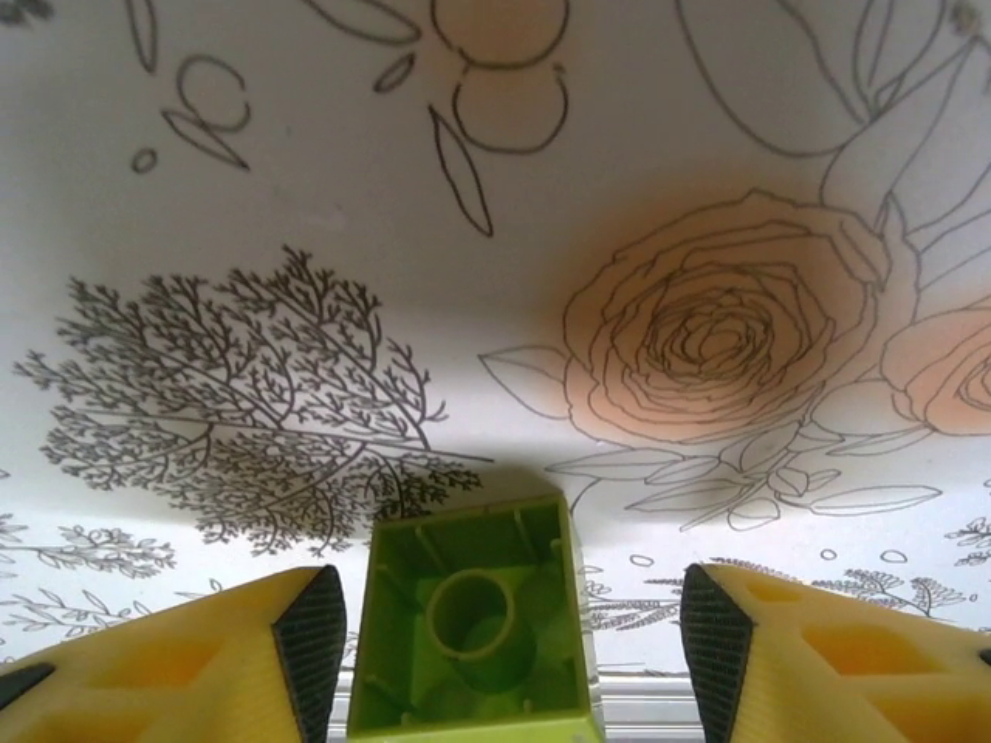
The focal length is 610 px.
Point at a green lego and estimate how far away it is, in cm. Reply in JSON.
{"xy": [476, 653], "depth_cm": 8.0}
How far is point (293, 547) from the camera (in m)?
0.103
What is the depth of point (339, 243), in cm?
6.0
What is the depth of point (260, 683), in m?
0.065
